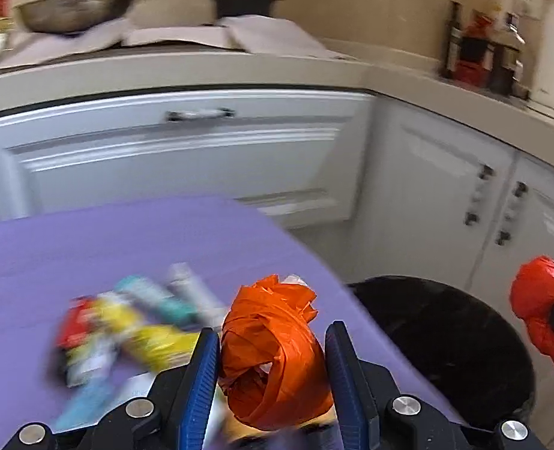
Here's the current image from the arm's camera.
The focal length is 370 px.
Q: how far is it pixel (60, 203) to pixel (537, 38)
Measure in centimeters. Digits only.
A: 130.6
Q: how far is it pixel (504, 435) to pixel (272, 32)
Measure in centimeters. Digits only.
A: 89.4
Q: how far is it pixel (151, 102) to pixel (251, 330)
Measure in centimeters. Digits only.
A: 53.8
